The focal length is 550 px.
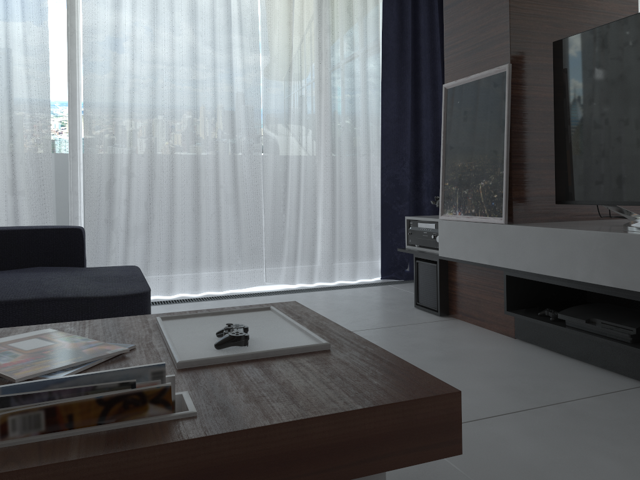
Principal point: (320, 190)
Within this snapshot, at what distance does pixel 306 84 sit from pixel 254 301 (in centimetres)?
156

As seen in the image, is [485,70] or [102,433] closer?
[102,433]

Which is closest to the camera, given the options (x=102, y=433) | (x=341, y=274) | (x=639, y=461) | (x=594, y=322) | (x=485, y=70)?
(x=102, y=433)

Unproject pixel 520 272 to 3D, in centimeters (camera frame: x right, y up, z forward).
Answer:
(84, -34, 230)

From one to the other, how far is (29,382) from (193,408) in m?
0.23

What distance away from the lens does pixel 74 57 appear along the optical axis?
343 cm

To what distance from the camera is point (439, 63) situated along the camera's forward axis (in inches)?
165

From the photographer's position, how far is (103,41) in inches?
135

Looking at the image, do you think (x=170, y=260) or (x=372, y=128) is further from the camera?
(x=372, y=128)

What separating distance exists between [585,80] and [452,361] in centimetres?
124

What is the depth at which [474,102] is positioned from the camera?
2.64 m

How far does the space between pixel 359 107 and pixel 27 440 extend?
11.6ft

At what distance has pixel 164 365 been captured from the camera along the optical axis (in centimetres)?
82

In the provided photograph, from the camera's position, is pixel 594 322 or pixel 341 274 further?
pixel 341 274

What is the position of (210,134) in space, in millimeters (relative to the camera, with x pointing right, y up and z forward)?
(-717, 373, 3630)

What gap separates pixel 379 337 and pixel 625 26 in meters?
1.60

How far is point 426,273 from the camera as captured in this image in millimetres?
2974

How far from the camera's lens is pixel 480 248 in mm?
2546

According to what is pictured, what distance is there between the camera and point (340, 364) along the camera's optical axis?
1012mm

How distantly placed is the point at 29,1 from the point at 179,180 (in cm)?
137

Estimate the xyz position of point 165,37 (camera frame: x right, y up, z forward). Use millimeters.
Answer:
(-992, 981, 3540)

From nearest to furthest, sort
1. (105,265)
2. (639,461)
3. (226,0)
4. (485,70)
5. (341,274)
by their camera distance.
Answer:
(639,461)
(485,70)
(105,265)
(226,0)
(341,274)

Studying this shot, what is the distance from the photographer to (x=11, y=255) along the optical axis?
2659mm
